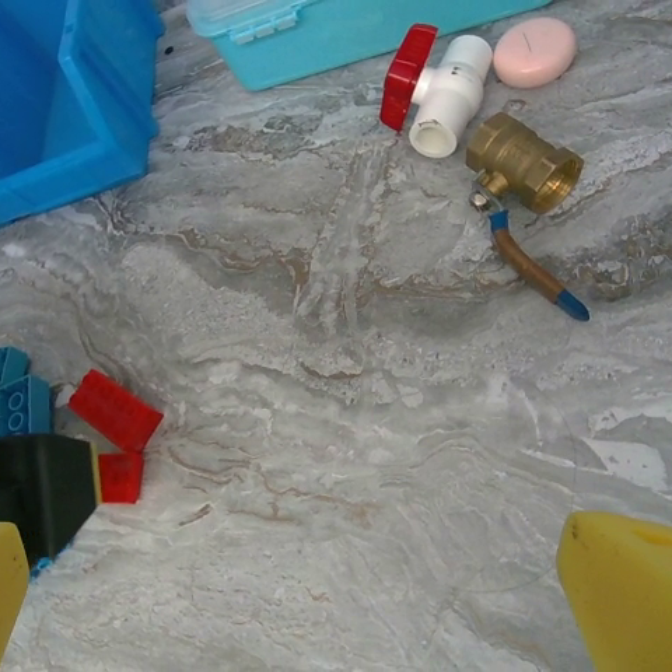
jaw alignment to the red handle (cm) = 7.6 to the right, then 7.6 up
L/R offset from the fingertips to the PVC ball valve (cm) = 10.0 to the right
three-part TCP move to the brass fitting (cm) = 12.7 to the right, then 3.2 up, then 25.2 forward
forward distance from the fingertips along the approach axis to the PVC ball valve (cm) = 30.0
the pink disc left or right of hand = right
fingertip plane to the red handle (cm) = 31.7
the blue lego located at (x=24, y=399) L/R of the fingertips = left
Image-frame vertical shift to point the gripper at the PVC ball valve = up
